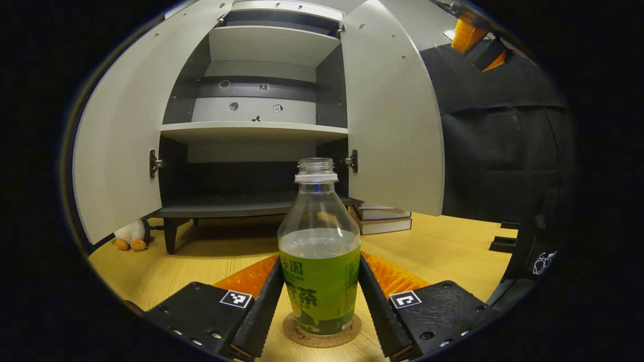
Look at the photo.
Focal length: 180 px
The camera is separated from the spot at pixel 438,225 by 504 mm.
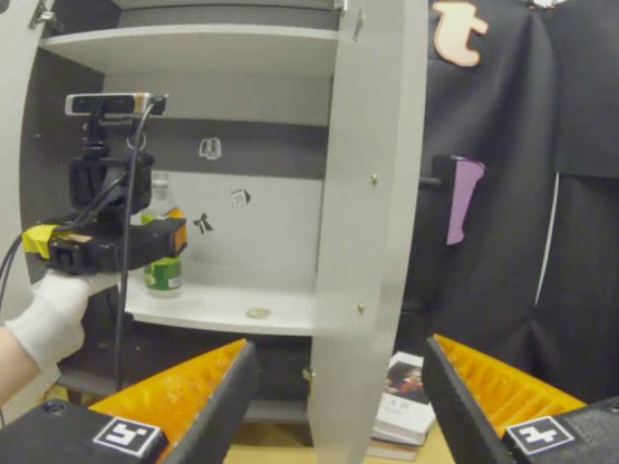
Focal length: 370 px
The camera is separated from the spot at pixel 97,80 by 556 mm.
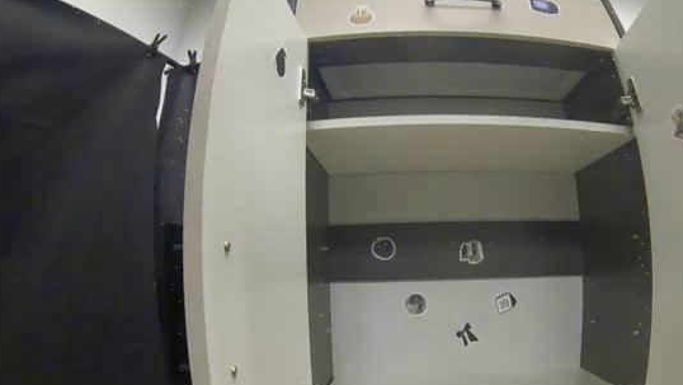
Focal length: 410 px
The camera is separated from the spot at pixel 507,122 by 526 mm.
